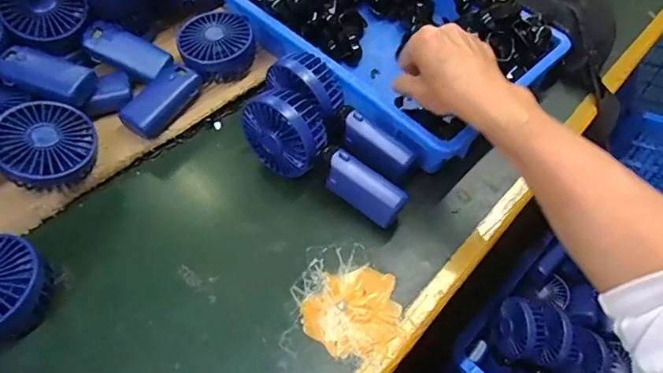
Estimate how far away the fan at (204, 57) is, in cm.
51.9
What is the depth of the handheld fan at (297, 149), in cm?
46.3
